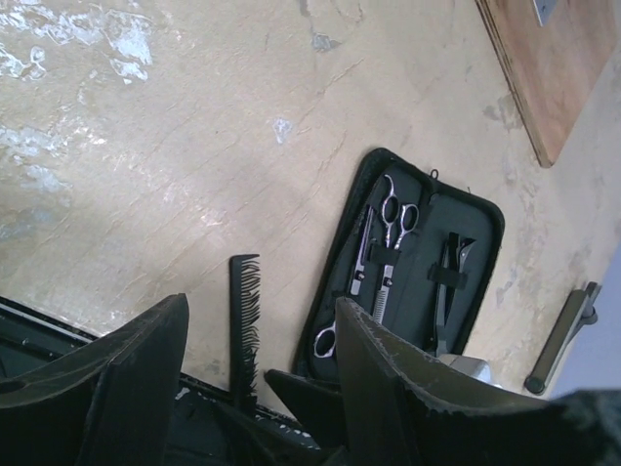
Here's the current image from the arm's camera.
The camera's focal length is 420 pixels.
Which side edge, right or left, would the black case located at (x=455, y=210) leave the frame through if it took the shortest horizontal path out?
right

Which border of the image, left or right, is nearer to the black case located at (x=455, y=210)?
right

